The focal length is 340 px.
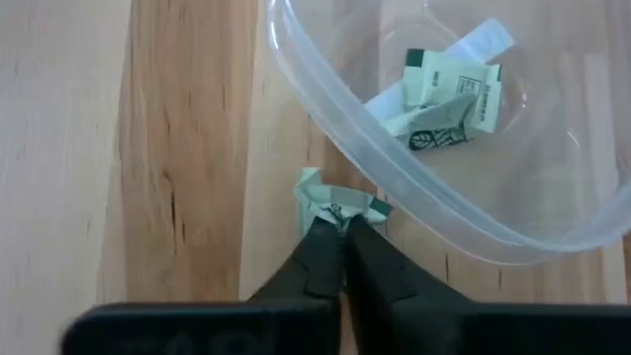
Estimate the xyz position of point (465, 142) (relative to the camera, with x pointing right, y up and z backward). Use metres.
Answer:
(0.050, 0.012, -0.113)

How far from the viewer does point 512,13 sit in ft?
0.396

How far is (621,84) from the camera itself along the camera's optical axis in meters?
0.122

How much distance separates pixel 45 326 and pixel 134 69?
0.083 m

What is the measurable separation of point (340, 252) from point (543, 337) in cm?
5.3

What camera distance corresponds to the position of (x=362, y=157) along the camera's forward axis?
0.109 m

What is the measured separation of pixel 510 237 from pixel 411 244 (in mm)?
32

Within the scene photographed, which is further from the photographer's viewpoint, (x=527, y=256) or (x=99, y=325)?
(x=527, y=256)

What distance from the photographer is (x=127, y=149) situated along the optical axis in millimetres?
107

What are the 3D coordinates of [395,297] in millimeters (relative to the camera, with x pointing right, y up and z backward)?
(14, -21, -61)

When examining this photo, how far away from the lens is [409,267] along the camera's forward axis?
0.072 meters

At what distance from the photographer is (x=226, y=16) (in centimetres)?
11.3

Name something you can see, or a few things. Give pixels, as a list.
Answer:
- clear cup (320, 100)

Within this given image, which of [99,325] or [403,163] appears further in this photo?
[403,163]

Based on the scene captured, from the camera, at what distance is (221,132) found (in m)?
0.110

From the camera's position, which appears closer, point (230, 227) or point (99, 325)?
point (99, 325)

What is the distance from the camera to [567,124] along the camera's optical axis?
4.67 inches

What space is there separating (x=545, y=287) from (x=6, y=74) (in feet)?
0.614
